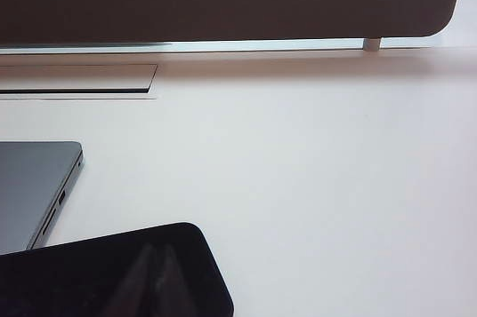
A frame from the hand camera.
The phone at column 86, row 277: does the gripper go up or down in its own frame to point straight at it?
down
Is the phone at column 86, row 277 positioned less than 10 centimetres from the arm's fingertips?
no
